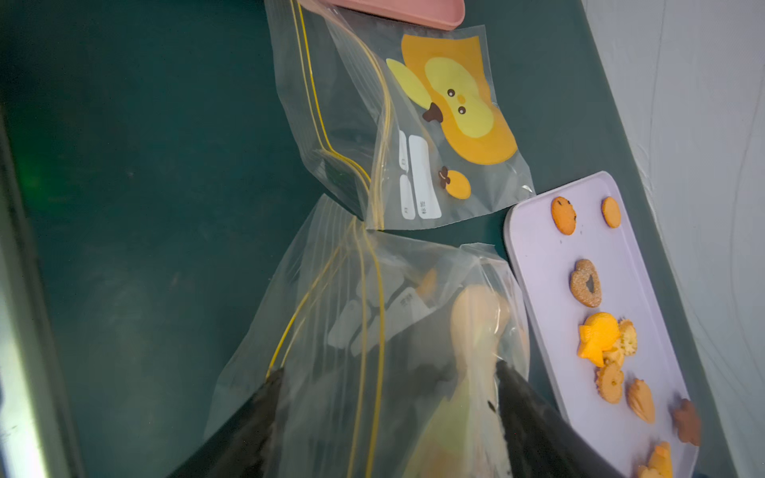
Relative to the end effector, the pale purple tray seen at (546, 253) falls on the right.
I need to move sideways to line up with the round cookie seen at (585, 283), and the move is 0.225 m to the right.
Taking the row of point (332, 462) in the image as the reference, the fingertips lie above it.
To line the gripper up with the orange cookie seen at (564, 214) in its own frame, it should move 0.202 m to the right and 0.037 m down.
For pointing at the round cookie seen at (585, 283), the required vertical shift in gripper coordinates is down.
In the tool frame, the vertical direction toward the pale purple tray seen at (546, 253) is down.
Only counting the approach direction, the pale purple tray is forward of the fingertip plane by 0.194 m.
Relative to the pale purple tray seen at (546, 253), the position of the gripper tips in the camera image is lower.
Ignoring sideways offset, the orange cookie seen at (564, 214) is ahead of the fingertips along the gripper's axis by 0.235 m.
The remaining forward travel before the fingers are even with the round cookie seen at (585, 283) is 0.197 m.
